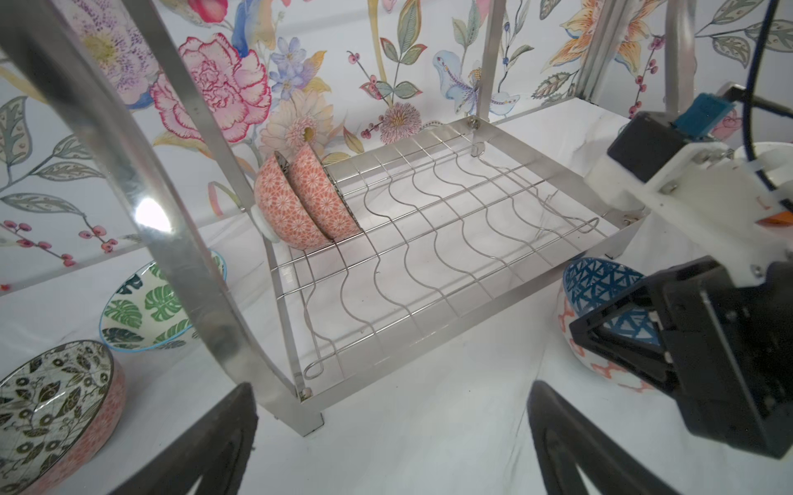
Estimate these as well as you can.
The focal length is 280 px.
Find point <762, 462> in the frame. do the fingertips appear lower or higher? higher
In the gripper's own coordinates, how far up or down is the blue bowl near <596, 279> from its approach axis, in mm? down by 44 mm
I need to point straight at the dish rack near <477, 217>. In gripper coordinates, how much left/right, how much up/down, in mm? right by 118 mm, then down by 60 mm
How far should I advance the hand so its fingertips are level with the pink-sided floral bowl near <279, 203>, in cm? 20.1 cm
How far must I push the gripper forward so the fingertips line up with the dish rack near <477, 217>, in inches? 11.8 in
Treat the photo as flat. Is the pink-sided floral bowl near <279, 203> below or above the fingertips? above
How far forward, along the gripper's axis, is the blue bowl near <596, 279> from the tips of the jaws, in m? 0.132 m
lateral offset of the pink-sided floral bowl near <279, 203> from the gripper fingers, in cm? left by 11.3 cm
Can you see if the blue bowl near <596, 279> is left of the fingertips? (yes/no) no
